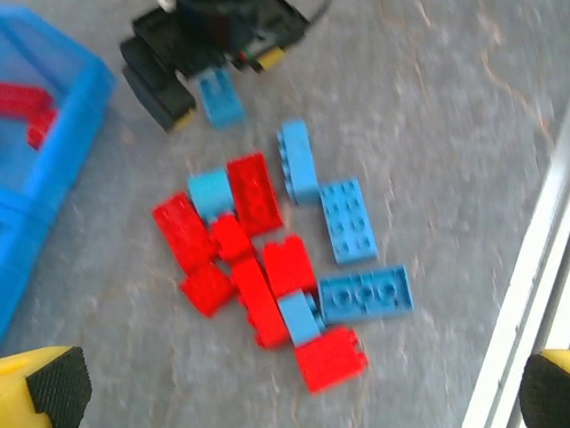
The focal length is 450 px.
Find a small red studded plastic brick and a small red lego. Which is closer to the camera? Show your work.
Small red studded plastic brick: pixel (208, 288), depth ≈ 33.8 cm
Small red lego: pixel (331, 359), depth ≈ 29.5 cm
Compare the depths: 29.5 < 33.8
Answer: small red lego
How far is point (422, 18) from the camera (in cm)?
43.6
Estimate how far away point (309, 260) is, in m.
0.356
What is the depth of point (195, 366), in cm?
33.6
